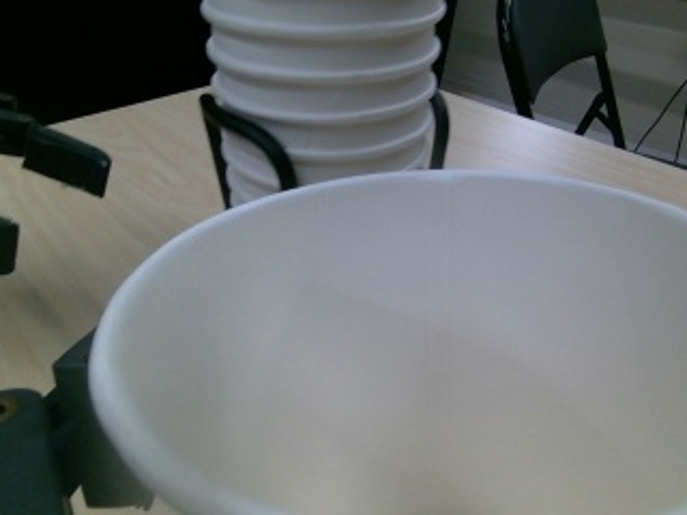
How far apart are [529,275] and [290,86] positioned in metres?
0.099

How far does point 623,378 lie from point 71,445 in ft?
0.284

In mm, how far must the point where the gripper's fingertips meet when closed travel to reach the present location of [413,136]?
84

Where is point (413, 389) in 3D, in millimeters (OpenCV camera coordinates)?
(16, 29, 103)

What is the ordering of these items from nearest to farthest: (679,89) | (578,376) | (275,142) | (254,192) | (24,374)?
(578,376)
(275,142)
(254,192)
(24,374)
(679,89)

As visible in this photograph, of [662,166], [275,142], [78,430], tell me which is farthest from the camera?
[662,166]

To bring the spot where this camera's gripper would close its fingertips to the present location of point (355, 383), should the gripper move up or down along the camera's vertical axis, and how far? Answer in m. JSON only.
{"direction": "down", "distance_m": 0.020}

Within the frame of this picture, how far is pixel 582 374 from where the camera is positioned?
8.6 centimetres

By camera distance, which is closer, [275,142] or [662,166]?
[275,142]

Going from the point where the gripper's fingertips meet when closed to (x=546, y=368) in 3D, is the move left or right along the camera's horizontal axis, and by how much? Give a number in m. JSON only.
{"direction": "right", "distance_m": 0.025}

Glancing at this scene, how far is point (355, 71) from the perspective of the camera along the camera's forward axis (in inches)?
5.89

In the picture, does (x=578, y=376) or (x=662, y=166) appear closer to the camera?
(x=578, y=376)

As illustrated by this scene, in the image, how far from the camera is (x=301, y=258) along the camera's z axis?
93mm

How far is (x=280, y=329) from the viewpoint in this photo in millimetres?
91

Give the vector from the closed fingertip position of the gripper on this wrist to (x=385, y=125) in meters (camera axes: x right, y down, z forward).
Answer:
(0.000, -0.054, 0.054)

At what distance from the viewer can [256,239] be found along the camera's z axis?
0.292 ft

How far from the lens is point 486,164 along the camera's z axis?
41.7 cm

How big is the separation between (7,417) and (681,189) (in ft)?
1.558

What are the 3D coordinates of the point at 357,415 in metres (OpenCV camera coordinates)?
(0.003, 0.034, 0.101)

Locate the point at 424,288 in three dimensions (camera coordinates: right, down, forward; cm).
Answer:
(1.7, 0.7, 9.8)

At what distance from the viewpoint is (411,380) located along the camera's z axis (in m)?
0.102

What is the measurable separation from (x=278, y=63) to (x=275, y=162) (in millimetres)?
31

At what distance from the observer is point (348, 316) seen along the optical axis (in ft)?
0.320

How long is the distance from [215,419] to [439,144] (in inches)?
6.15

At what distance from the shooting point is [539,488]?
9.5 cm

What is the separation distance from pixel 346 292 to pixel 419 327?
1.8cm

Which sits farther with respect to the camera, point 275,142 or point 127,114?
point 127,114
